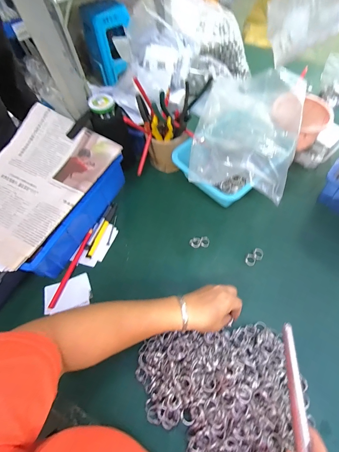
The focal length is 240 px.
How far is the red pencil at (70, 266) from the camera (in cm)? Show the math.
Edges: (91, 229), (47, 314)
True size parallel to the image plane ≈ 18.8 cm
Size in the image = sqrt((91 - 47)^2 + (314 - 229)^2) = 96 px
Distance from the camera = focal length * true size / size in the image = 240 * 18.8 / 96 = 47.0 cm
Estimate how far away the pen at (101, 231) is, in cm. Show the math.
Edges: (116, 205), (89, 258)
True size parallel to the image plane ≈ 12.9 cm
Size in the image = sqrt((116 - 89)^2 + (258 - 205)^2) = 59 px
Distance from the camera = focal length * true size / size in the image = 240 * 12.9 / 59 = 52.5 cm
